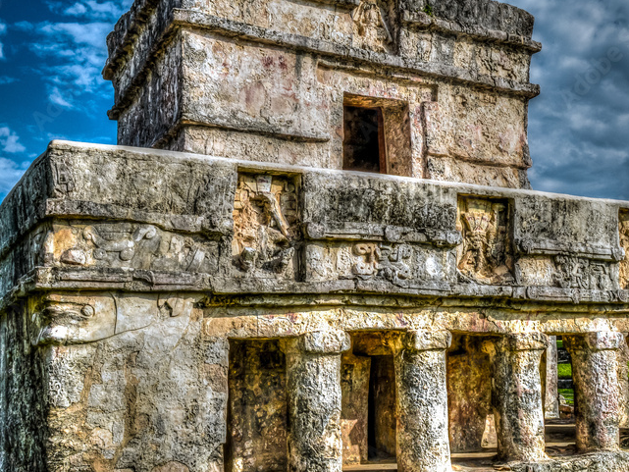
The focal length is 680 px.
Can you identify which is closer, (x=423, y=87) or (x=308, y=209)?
(x=308, y=209)

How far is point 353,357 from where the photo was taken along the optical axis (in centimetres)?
629

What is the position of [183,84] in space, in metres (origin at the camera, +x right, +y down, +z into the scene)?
(-1.30, -1.51, 6.86)

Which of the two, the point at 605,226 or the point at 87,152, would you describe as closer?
the point at 87,152

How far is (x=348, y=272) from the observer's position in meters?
5.13

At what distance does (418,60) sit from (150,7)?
3.12m

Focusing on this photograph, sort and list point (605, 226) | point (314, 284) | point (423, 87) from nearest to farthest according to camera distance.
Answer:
point (314, 284), point (605, 226), point (423, 87)

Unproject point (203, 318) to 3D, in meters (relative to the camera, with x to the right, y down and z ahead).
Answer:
(-0.75, 0.56, 4.65)

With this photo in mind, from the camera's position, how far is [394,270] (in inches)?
208

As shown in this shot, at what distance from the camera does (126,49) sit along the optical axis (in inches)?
336

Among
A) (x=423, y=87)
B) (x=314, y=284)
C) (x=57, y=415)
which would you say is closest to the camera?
(x=57, y=415)

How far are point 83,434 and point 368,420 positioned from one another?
3169mm

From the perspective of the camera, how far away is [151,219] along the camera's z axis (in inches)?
177

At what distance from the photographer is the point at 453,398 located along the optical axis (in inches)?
274

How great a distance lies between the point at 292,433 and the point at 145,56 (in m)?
4.82

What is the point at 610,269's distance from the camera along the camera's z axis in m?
6.32

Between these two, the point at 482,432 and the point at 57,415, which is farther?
the point at 482,432

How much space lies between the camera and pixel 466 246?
5.79 meters

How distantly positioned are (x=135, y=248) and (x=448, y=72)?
505 cm

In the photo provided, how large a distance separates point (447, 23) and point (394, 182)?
3807mm

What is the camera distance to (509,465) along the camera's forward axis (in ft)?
18.3

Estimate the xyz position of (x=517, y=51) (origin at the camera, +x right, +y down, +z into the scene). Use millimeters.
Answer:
(2653, -2409, 8736)

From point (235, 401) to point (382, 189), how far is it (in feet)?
6.87
